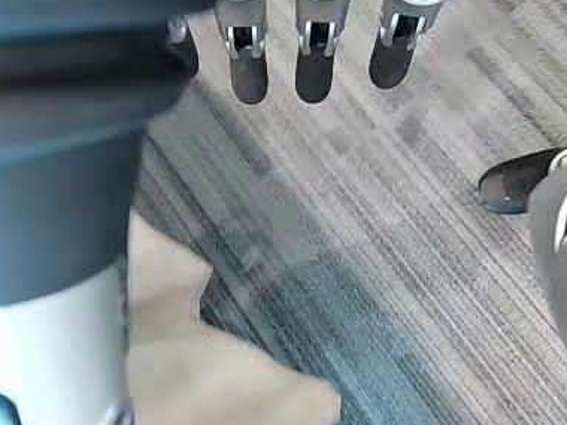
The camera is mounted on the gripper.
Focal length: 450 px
The spot at pixel (203, 190) lies at roughly 0.661 m from the camera.
The direct distance between the spot at pixel (305, 298) and the spot at pixel (203, 190) works out to 0.215 m.
Measured point to point, the spot at pixel (461, 224) and the spot at pixel (463, 358) are 0.164 m apart.
Looking through the camera, the spot at pixel (346, 97) is about 0.618 m away.
